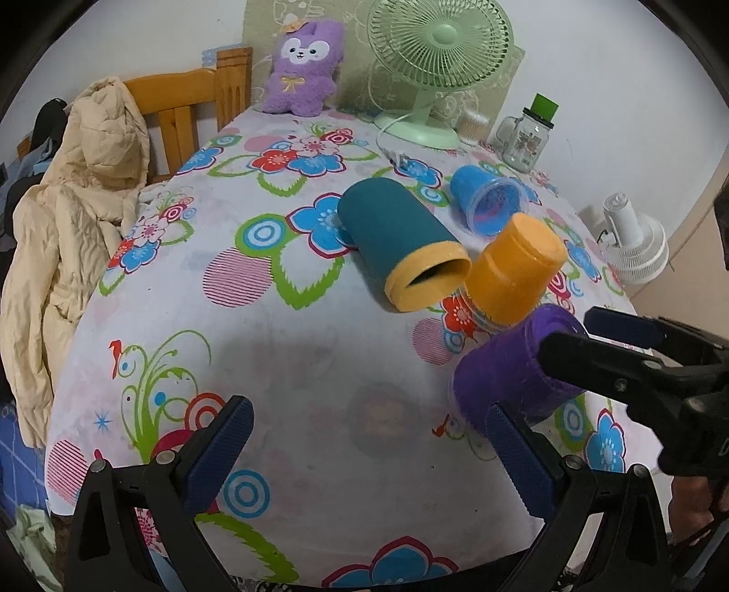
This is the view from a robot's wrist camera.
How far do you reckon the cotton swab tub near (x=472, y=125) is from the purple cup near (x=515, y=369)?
22.2 inches.
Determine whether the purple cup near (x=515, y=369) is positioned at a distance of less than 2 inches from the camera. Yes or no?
No.
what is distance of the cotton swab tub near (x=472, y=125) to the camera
18.0 inches.
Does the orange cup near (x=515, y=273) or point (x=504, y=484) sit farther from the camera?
The orange cup near (x=515, y=273).
